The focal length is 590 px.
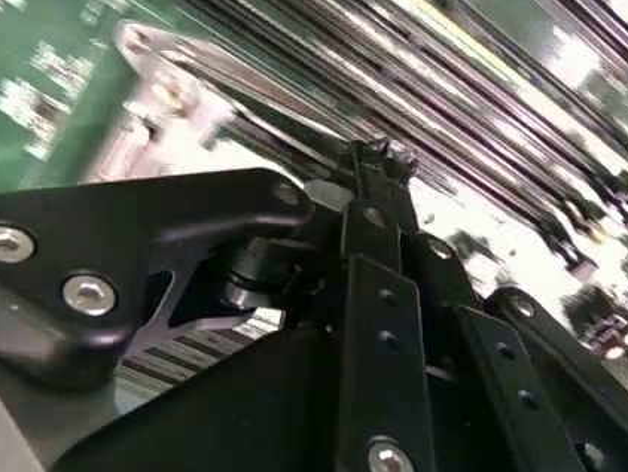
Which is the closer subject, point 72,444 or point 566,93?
point 72,444

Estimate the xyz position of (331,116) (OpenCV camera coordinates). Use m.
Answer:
(0.005, -0.031, 0.152)

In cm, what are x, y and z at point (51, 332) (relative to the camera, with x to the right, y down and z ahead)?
(-3.0, 1.1, 6.8)

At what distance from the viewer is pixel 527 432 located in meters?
0.078

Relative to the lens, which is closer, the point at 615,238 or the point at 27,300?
the point at 27,300

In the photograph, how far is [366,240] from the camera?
113mm

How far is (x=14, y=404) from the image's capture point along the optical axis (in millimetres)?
69

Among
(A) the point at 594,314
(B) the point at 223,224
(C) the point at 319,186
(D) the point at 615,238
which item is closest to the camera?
(B) the point at 223,224

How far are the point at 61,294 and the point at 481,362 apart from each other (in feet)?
0.196

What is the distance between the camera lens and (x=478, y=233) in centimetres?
18.0

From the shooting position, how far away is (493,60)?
5.69 inches

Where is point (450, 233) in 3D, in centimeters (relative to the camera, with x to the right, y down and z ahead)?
(4.1, -0.1, 17.9)

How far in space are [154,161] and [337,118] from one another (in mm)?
49

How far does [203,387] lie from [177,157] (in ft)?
0.295

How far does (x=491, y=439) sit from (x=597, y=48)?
0.104m

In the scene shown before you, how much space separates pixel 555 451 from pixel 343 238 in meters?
0.051

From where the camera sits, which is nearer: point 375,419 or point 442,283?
point 375,419

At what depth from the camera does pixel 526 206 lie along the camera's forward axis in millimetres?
171

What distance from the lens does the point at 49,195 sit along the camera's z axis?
0.278 ft

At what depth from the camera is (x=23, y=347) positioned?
2.76 inches

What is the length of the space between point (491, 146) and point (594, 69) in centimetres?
3.2

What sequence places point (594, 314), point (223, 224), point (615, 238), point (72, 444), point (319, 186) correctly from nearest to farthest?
point (72, 444)
point (223, 224)
point (319, 186)
point (615, 238)
point (594, 314)

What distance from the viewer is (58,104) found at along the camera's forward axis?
0.150 meters
